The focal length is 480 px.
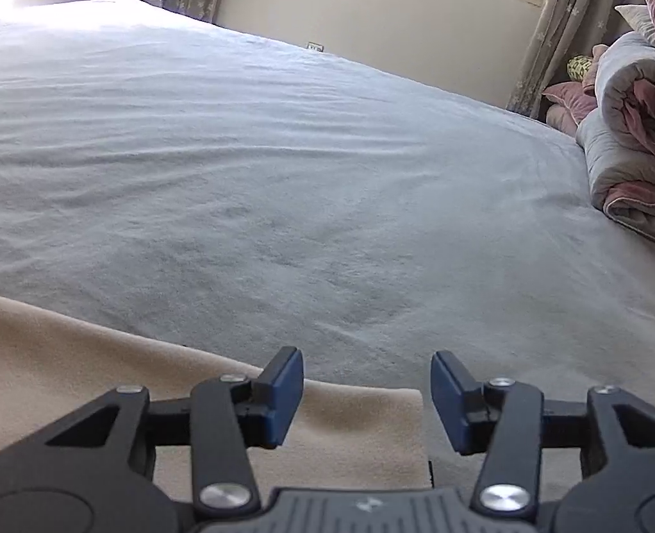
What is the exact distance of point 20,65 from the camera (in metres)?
0.58

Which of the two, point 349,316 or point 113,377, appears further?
point 349,316

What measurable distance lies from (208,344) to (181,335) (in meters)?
0.01

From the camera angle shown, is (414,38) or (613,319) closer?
(613,319)

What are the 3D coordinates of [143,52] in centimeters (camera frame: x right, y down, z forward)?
(-34.9, -38.8, 77.8)

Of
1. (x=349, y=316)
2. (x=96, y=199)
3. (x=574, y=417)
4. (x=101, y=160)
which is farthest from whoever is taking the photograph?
(x=101, y=160)

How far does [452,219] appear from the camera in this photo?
45.5 cm

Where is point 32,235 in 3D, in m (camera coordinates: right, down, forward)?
(-0.198, -0.018, 0.276)

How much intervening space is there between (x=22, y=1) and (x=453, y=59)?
6.509 ft

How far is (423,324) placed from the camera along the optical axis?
0.985ft

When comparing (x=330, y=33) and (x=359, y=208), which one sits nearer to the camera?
(x=359, y=208)

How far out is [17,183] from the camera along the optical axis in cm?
32.1

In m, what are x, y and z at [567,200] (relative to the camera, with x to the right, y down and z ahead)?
(0.344, -0.093, 0.622)

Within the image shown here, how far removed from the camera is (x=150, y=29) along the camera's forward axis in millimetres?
995

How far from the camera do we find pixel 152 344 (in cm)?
17.9

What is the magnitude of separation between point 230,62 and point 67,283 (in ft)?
2.38

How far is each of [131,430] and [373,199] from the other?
0.40m

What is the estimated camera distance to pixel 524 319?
32.9 centimetres

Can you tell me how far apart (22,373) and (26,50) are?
0.79m

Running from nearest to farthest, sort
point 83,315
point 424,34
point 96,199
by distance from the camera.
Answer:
point 83,315, point 96,199, point 424,34

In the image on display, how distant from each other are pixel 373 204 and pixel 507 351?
19.9cm

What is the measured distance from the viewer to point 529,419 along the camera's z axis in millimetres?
78

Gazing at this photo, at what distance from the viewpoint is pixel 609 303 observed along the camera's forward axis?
378mm
